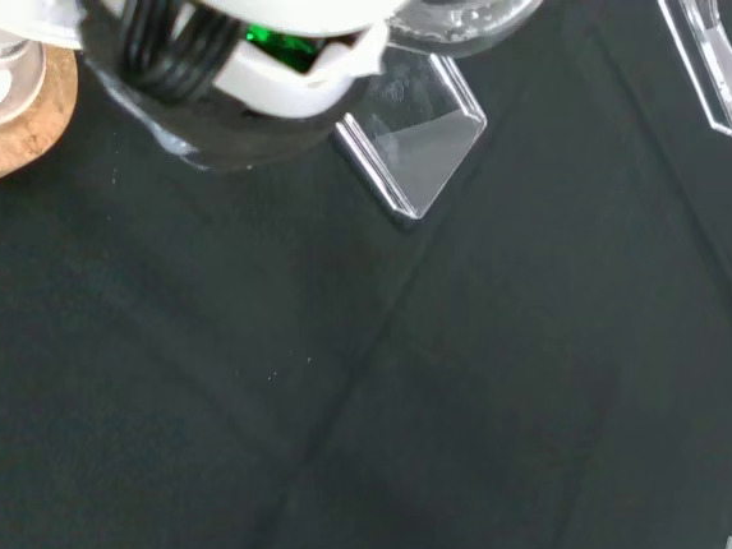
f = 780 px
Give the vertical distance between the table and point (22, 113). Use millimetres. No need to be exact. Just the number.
29
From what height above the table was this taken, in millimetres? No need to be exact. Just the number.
310
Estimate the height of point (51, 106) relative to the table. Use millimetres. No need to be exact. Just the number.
28
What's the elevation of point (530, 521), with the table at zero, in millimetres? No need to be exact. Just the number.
0
